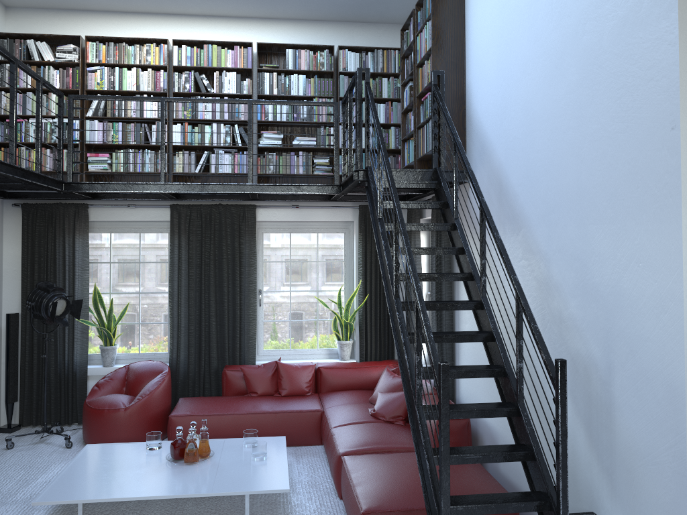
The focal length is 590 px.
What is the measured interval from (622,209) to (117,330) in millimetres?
5584

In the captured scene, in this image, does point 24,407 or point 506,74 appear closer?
point 506,74

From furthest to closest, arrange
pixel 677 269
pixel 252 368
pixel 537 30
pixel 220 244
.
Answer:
pixel 220 244, pixel 252 368, pixel 537 30, pixel 677 269

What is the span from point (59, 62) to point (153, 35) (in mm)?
1037

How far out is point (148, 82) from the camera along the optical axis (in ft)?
20.9

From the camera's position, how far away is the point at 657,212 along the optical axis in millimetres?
2517

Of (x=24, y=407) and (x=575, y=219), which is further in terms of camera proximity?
(x=24, y=407)

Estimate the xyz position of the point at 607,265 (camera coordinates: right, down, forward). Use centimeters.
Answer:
(129, 15, 289)

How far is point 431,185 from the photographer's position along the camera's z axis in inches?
186

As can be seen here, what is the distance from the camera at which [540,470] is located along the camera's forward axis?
9.65 ft

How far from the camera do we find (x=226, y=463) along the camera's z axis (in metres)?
4.55

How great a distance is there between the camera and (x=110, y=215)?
6.54 meters

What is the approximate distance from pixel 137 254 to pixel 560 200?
4.90 metres

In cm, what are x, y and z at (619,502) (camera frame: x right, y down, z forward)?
(130, 126, 279)

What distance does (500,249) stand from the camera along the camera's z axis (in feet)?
11.4

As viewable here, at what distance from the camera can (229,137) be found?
254 inches

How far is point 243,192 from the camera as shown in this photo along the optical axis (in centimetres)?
578

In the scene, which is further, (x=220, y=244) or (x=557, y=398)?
(x=220, y=244)

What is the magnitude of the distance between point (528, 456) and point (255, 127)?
4809 millimetres

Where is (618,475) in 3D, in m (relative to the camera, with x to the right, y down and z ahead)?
(1.30, 1.14, 2.80)

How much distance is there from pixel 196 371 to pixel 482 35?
4.50m

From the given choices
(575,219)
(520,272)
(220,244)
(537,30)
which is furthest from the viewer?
(220,244)

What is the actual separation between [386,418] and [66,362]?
354cm
